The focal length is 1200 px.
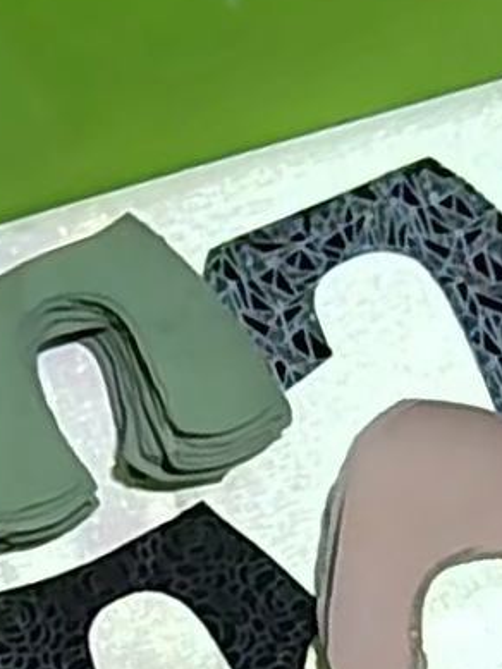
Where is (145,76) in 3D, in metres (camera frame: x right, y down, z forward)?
(-0.051, -0.124, 0.618)

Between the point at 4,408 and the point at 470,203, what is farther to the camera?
the point at 470,203

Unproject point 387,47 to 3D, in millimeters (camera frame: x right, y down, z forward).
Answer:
(72, -147, 656)

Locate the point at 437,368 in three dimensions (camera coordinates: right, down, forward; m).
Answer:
(0.097, 0.018, 0.626)

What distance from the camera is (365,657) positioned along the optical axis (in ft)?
1.791

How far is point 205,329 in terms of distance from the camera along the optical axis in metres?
0.613

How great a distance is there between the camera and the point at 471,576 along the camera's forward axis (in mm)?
569

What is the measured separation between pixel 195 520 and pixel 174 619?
5.3cm

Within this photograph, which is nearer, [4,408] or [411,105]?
[4,408]

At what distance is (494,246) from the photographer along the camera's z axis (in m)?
0.655

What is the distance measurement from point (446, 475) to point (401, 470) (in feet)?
0.072

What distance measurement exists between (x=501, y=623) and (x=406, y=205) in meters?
0.235

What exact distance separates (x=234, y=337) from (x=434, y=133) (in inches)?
6.99

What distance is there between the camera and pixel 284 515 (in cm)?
60.0

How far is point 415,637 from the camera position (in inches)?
21.87

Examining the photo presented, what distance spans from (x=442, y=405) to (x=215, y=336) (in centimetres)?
12.1

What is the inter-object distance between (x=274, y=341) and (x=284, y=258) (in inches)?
1.92

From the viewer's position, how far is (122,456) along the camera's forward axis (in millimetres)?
599

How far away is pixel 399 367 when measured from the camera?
629 mm

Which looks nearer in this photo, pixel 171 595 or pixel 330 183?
pixel 171 595

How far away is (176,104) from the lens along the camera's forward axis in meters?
0.643
